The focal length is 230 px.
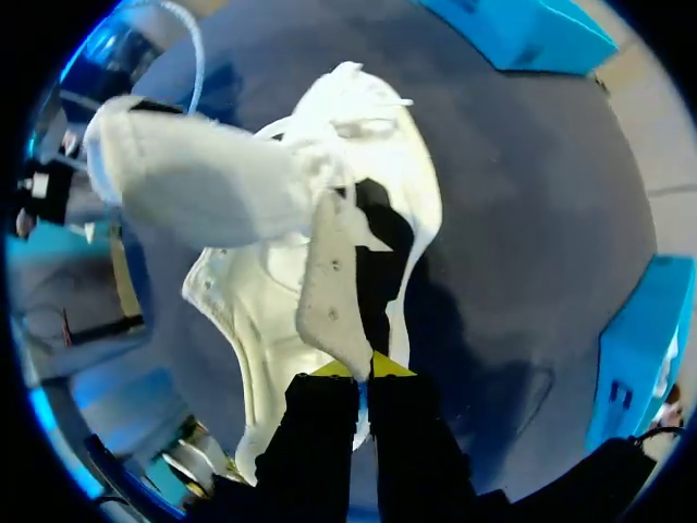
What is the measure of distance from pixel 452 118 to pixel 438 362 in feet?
0.840

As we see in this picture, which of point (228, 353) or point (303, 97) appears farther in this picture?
point (228, 353)

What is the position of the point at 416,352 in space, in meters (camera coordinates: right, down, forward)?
(0.052, 0.084, 0.213)

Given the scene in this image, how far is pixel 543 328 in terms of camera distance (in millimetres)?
201

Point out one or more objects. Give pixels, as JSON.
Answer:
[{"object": "shoe", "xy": [403, 185]}]

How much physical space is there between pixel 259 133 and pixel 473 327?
30.4 centimetres

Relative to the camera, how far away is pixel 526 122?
0.182 m

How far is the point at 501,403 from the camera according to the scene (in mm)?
212

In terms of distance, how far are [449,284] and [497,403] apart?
0.174 m

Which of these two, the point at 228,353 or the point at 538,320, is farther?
the point at 228,353

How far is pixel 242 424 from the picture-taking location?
23.9cm

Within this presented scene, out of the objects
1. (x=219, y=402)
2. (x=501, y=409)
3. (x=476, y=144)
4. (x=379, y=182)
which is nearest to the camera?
(x=379, y=182)

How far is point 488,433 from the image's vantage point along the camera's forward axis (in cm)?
21.6

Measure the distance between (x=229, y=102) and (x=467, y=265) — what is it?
352mm

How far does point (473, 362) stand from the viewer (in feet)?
0.691

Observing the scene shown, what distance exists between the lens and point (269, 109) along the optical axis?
20.3cm

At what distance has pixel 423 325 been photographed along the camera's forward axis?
211 mm

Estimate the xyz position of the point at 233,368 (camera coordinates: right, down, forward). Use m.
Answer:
(-0.161, 0.124, 0.230)
